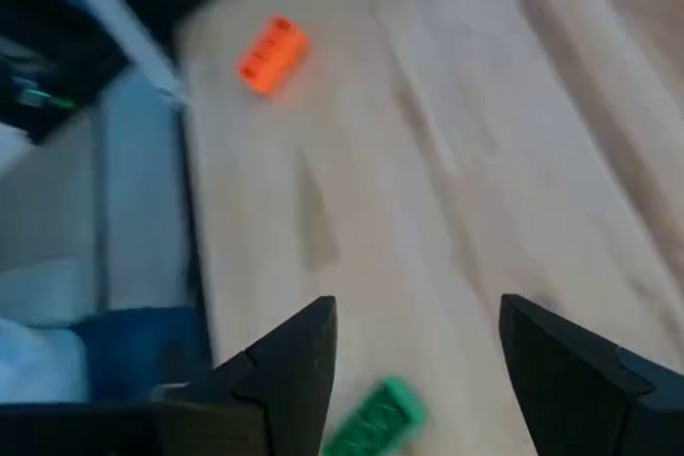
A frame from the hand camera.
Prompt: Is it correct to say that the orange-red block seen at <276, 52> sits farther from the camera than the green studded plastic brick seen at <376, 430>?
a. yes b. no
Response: a.

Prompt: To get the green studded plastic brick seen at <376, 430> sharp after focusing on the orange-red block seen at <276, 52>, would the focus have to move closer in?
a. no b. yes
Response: b.

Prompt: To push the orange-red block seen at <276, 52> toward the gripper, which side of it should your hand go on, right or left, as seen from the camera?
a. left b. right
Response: a.

